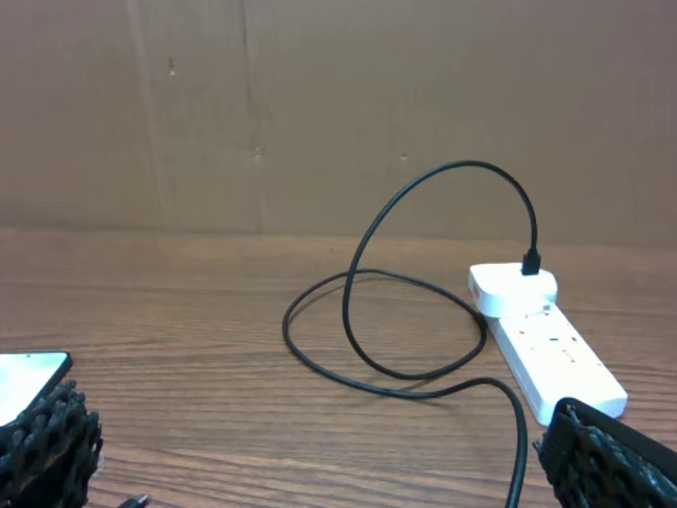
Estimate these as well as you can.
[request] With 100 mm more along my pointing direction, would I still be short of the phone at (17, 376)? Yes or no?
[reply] yes
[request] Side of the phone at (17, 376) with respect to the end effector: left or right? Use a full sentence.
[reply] With respect to the fingers, the phone at (17, 376) is located on the left.
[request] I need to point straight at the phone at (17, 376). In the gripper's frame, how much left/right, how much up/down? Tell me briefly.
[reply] Go 256 mm to the left and 175 mm down.
